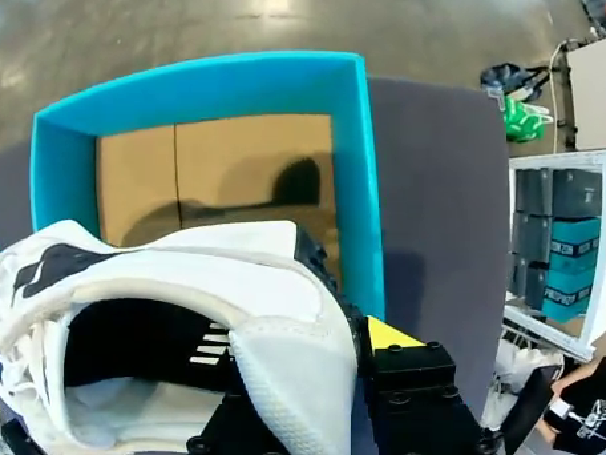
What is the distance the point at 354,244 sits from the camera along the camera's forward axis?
11.70 inches

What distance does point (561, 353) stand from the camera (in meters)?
0.80

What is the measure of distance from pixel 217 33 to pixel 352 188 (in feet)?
4.00

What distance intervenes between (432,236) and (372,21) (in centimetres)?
123.6

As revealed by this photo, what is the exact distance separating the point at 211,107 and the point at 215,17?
1.16m

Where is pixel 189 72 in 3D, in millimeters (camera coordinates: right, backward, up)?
(-107, -209, 135)

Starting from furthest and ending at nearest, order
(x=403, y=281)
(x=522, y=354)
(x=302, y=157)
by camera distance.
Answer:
1. (x=522, y=354)
2. (x=403, y=281)
3. (x=302, y=157)

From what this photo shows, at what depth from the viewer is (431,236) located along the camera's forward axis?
0.39m

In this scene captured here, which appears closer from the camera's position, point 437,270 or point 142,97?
point 142,97

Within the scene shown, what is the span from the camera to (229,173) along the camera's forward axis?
0.35 metres

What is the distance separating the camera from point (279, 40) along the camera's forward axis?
1.05 metres

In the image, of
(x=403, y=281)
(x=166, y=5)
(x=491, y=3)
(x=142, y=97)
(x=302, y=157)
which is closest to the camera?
(x=142, y=97)

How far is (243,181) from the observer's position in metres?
0.35

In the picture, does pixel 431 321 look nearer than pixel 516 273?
Yes

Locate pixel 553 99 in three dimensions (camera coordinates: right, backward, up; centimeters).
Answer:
(168.5, -118.4, 88.5)

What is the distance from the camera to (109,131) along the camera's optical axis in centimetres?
30.6

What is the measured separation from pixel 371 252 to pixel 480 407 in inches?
22.06

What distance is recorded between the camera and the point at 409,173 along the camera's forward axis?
0.37 m

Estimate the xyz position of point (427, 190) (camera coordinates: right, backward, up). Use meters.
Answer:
(0.180, -0.377, 0.053)

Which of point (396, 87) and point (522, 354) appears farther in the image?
point (522, 354)

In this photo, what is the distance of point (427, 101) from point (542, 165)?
978 millimetres

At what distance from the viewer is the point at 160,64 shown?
3.352 feet

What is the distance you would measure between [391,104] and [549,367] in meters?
1.27
